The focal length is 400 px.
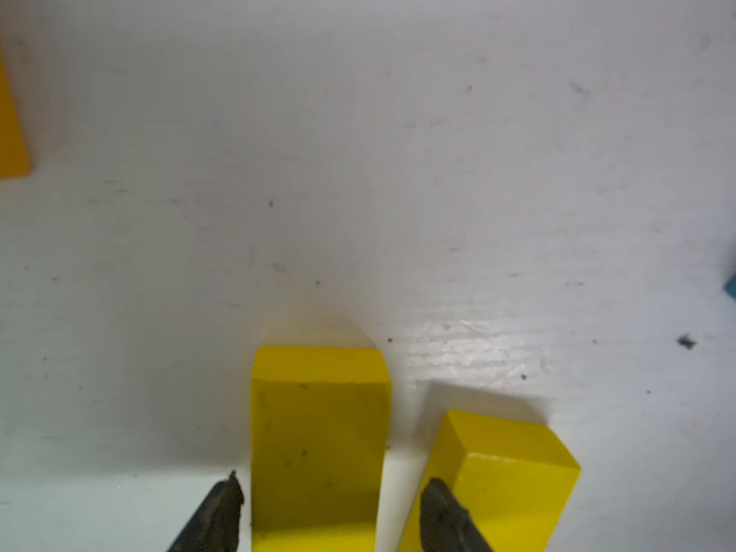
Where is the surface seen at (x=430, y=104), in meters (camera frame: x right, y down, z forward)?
(0.012, -0.032, 0.081)

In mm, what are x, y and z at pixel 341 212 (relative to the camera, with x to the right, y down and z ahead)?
(-6, -13, 86)

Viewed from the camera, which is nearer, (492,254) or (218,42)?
(218,42)

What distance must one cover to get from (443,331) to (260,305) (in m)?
0.04

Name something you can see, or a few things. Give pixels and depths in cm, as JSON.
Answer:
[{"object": "small yellow block", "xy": [318, 467], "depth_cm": 8.6}, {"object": "longer yellow block", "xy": [503, 477], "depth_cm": 9.6}]

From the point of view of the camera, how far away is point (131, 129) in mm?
75

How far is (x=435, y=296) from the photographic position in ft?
0.32

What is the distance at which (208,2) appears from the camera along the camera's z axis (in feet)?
0.23

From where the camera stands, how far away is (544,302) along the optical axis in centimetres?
10.0

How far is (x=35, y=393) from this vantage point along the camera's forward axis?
0.09 m

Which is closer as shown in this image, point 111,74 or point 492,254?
point 111,74

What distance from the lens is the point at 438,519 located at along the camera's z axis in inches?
3.34

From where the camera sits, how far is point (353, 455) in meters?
0.09

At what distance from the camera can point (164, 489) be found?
104mm

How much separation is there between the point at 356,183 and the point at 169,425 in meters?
0.07

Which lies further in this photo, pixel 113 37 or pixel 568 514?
pixel 568 514

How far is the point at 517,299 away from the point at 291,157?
0.06 meters
